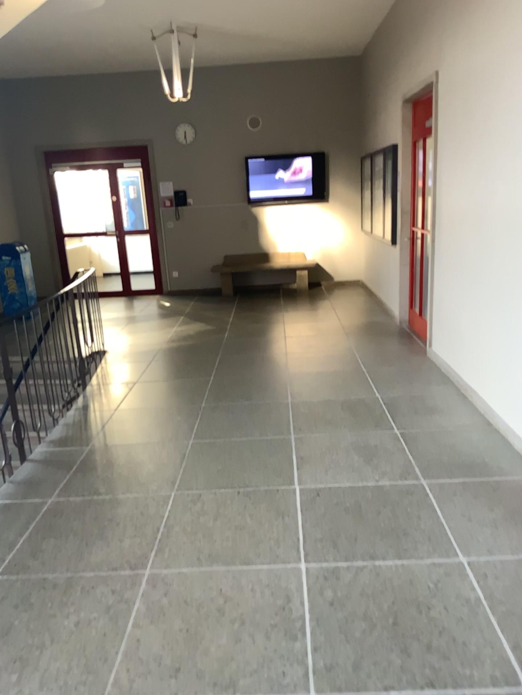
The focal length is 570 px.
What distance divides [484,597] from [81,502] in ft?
6.80

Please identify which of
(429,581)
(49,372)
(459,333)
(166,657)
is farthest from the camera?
(49,372)

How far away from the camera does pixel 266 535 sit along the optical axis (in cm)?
276

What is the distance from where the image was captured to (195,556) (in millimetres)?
2629

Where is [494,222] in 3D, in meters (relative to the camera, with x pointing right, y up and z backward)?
(1.49, 0.79, -3.68)

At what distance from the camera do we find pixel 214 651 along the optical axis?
2078mm

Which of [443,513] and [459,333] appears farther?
[459,333]

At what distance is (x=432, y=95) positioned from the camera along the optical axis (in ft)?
15.8

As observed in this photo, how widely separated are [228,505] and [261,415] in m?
1.25

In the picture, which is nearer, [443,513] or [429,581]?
[429,581]

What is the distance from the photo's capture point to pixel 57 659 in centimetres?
209

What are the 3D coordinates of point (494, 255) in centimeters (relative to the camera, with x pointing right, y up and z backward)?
(150, 58, -372)

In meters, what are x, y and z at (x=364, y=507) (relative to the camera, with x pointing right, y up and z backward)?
(0.52, -0.83, -2.94)

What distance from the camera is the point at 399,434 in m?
3.77

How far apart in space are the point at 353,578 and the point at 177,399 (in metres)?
2.52

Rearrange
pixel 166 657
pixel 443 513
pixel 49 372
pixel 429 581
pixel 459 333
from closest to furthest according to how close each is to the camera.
pixel 166 657 → pixel 429 581 → pixel 443 513 → pixel 459 333 → pixel 49 372

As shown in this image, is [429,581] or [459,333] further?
[459,333]

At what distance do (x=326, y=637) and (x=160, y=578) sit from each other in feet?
2.55

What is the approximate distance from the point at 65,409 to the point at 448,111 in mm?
3733

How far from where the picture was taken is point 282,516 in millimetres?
2916

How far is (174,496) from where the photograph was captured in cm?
315

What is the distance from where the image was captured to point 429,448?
3.54 meters

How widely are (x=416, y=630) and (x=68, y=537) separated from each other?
169cm
